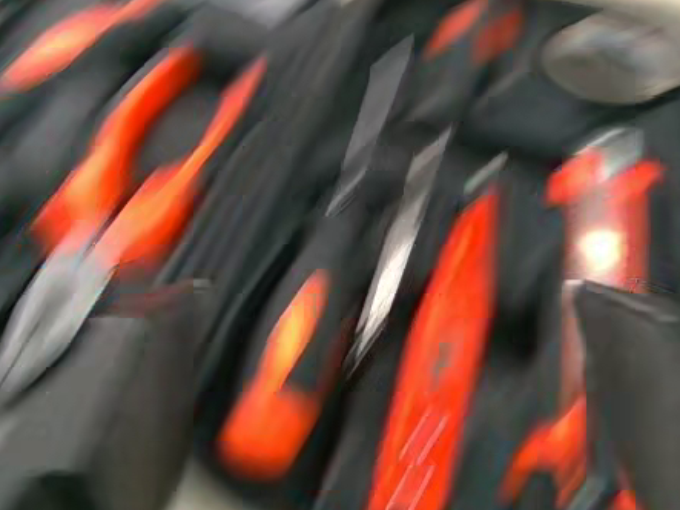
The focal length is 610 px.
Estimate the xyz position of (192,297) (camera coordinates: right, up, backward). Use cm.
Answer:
(-2.5, -0.7, -10.2)

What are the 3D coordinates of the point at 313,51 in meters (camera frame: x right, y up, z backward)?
(-0.010, 0.079, -0.237)

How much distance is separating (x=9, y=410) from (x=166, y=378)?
91 mm

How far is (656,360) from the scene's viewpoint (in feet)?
0.258

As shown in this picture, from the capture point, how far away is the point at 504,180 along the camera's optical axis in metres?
0.204

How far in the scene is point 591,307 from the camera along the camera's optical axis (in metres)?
0.102

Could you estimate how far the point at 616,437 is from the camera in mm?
90

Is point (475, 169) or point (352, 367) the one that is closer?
point (352, 367)

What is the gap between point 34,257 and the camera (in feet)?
0.589

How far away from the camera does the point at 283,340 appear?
163 millimetres

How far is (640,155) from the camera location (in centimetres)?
21.2

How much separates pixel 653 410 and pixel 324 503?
84 mm

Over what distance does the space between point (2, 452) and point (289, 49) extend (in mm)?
203

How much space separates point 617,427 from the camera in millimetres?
89

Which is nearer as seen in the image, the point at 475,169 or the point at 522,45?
the point at 475,169

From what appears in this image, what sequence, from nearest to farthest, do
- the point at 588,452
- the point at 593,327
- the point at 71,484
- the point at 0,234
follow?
the point at 71,484, the point at 593,327, the point at 588,452, the point at 0,234

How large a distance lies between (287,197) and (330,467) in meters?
0.086

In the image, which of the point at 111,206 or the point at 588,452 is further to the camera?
the point at 111,206

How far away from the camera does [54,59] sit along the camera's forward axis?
225 millimetres

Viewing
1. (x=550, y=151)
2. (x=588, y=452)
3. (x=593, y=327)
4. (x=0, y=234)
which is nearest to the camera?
(x=593, y=327)

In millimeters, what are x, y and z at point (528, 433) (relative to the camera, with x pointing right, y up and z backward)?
(48, -46, -153)

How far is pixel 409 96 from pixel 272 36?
0.203 feet

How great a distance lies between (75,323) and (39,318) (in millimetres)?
11
